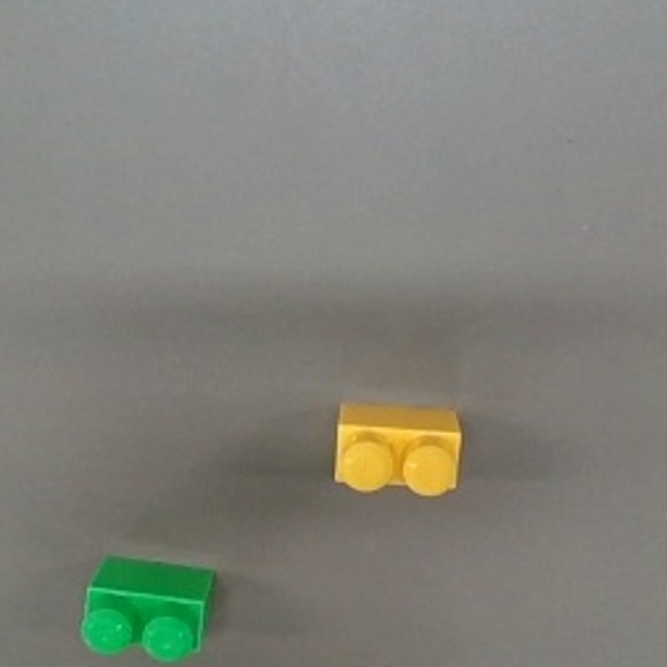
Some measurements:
Tell me the width of the green two-stud brick at (x=148, y=610) in the real world. Answer in a sentence. -> For the green two-stud brick at (x=148, y=610), the width is 65 mm.
How far from the camera would you say the green two-stud brick at (x=148, y=610) is? Answer in a sentence. -> From where the picture was taken, the green two-stud brick at (x=148, y=610) is about 537 mm away.
